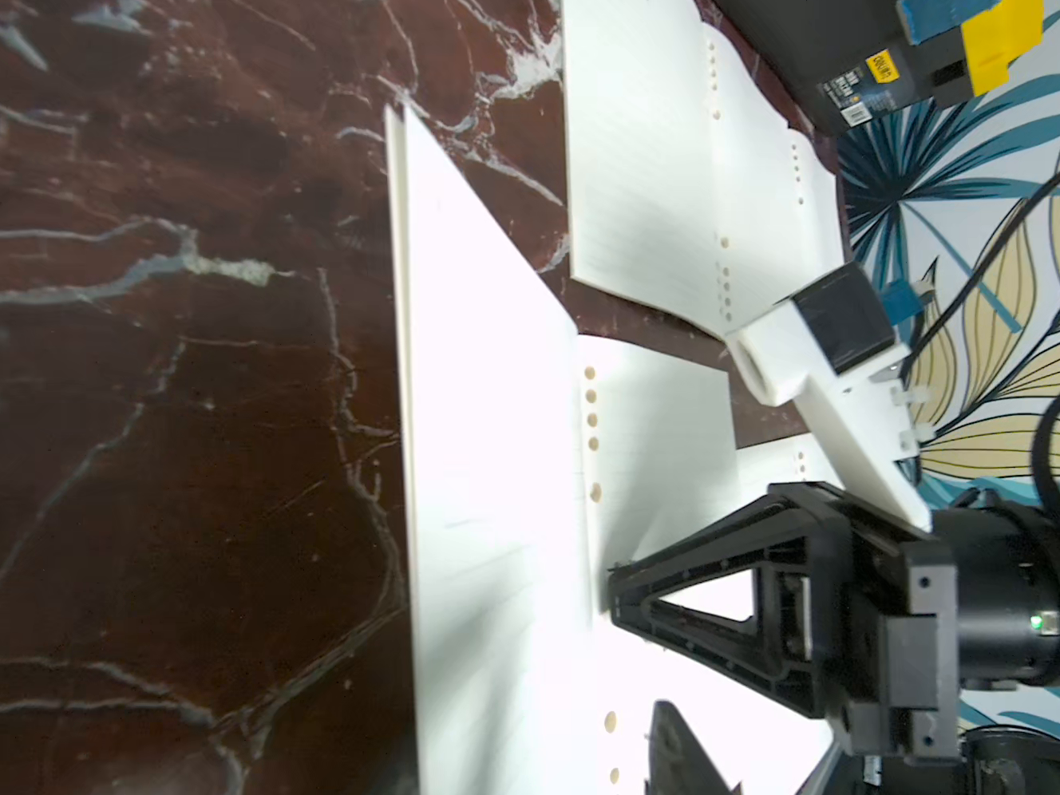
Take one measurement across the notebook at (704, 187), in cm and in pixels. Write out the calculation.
Physical size ≈ 20.8 cm
Opposite edges: (699, 15), (710, 333)
Size in pixels = √((710 − 699)² + (333 − 15)²) = 318 px
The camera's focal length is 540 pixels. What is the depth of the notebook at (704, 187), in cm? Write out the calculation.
Distance = focal length × physical size / size in pixels = 540 × 20.8 / 318 = 35.3 cm
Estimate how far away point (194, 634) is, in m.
0.12
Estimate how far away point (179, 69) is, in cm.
13.1
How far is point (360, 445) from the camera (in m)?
0.15
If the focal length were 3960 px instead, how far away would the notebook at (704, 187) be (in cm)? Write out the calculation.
Distance = focal length × physical size / size in pixels = 3960 × 20.8 / 318 = 259.0 cm
